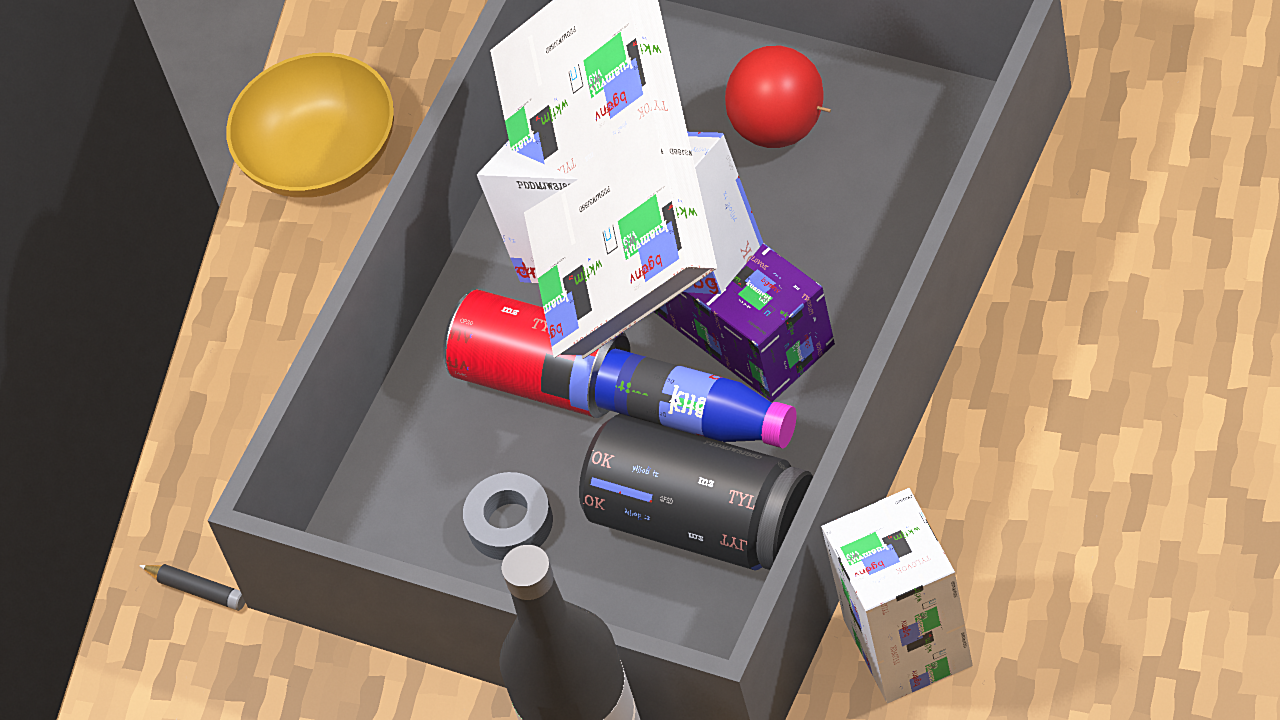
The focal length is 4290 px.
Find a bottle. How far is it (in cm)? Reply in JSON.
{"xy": [690, 400], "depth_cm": 296.8}
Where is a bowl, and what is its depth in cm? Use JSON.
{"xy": [311, 124], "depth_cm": 327.5}
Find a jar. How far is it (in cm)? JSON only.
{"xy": [690, 491], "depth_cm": 295.1}
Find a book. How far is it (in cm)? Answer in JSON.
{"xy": [621, 157], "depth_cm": 294.9}
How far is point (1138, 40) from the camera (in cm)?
320.0
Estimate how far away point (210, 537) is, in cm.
308.7
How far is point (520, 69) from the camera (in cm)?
305.1
